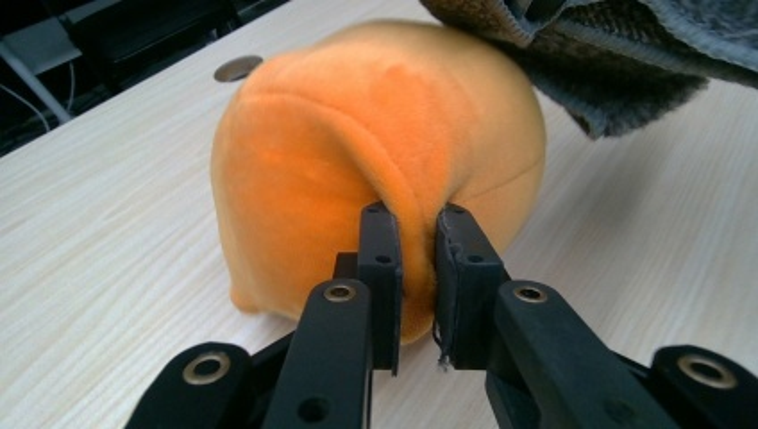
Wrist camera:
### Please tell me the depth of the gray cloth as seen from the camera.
143 millimetres

